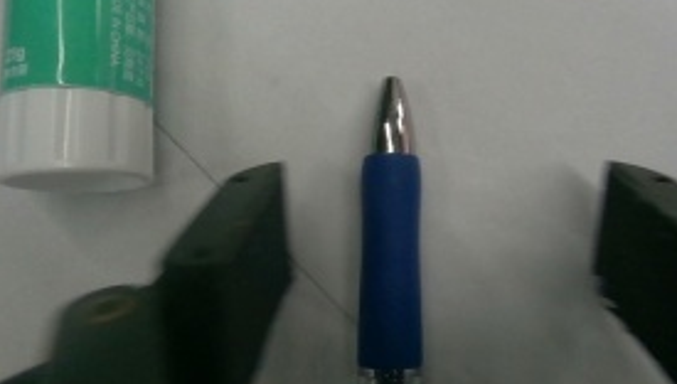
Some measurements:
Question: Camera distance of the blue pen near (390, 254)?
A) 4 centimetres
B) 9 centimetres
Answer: B) 9 centimetres

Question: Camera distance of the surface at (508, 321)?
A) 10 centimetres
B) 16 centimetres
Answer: A) 10 centimetres

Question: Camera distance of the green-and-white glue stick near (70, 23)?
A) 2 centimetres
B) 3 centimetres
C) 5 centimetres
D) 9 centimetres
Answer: D) 9 centimetres

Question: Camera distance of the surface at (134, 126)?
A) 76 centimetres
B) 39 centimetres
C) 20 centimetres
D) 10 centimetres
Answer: D) 10 centimetres

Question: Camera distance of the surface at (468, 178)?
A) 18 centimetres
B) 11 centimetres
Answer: B) 11 centimetres

